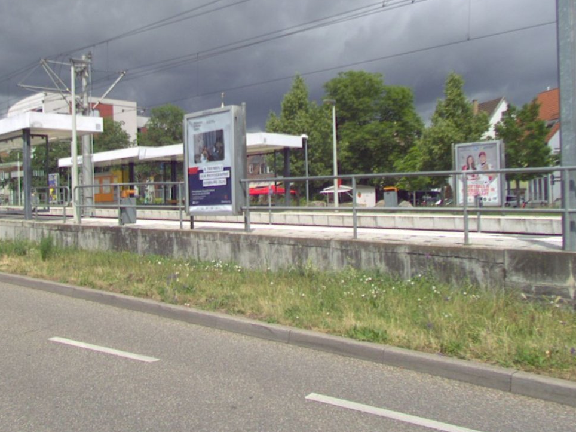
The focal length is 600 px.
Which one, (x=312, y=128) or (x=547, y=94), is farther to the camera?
(x=547, y=94)

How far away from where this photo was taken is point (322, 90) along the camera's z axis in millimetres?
62975

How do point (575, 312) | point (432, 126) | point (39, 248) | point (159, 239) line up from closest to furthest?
point (575, 312) → point (159, 239) → point (39, 248) → point (432, 126)

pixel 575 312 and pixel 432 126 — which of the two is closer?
pixel 575 312

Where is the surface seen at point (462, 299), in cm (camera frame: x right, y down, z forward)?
(193, 91, 719)

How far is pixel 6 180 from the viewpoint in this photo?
16379mm

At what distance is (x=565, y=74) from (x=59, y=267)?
28.1 ft

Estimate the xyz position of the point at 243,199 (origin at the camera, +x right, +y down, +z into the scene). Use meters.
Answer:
(-0.77, -0.28, 10.19)

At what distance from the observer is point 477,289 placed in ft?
24.3

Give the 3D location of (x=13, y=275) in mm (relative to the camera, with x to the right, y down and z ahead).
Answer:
(-5149, 1109, 10623)

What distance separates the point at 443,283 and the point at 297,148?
1615 cm

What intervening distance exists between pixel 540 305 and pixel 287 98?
93.3 ft

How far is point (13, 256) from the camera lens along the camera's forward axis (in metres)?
12.7

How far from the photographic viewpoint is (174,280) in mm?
9030

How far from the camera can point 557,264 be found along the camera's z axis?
6.98 meters

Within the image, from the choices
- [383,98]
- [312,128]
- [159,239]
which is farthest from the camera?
[383,98]

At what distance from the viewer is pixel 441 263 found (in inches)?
306

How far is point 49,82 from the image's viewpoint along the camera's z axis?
2278cm

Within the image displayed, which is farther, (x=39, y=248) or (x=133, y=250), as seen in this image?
(x=39, y=248)

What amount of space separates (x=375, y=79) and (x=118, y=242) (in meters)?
50.0

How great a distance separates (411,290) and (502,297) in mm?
1060

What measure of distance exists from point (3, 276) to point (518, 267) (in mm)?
8677

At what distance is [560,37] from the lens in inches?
281
